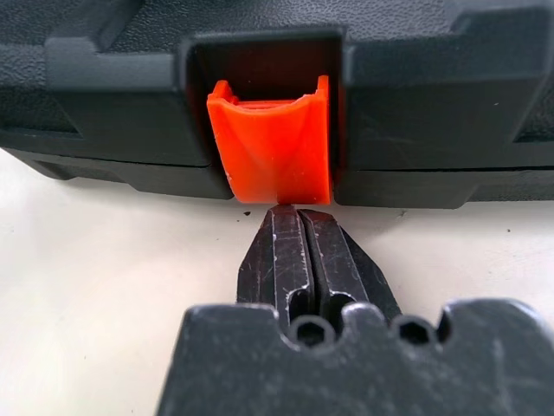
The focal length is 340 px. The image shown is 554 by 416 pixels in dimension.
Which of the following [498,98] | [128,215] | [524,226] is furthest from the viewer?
[128,215]

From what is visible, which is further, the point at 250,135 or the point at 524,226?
the point at 524,226

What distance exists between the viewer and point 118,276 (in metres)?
0.12

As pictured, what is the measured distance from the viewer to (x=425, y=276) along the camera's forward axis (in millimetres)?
100

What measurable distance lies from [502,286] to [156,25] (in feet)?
0.38

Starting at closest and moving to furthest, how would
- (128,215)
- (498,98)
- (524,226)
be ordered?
1. (498,98)
2. (524,226)
3. (128,215)

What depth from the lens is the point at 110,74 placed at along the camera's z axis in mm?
80

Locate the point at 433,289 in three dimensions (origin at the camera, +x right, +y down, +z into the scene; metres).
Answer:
(0.045, 0.025, 0.098)

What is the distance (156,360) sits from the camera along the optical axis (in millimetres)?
101

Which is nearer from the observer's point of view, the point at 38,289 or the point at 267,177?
the point at 267,177

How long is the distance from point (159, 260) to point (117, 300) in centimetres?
1.9

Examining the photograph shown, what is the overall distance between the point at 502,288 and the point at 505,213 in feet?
0.08

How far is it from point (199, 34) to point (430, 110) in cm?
5.4

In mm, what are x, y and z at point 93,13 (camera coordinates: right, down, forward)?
(-47, -49, 87)

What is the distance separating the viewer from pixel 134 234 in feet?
0.41

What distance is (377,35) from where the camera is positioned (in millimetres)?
68

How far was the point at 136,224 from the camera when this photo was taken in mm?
126

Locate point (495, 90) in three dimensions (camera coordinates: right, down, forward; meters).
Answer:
(0.043, -0.022, 0.067)

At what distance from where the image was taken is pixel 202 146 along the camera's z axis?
0.295 feet

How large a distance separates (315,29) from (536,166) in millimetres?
65

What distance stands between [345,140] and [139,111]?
50 millimetres

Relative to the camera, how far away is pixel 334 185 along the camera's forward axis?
104 millimetres

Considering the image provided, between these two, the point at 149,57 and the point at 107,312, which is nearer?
the point at 149,57
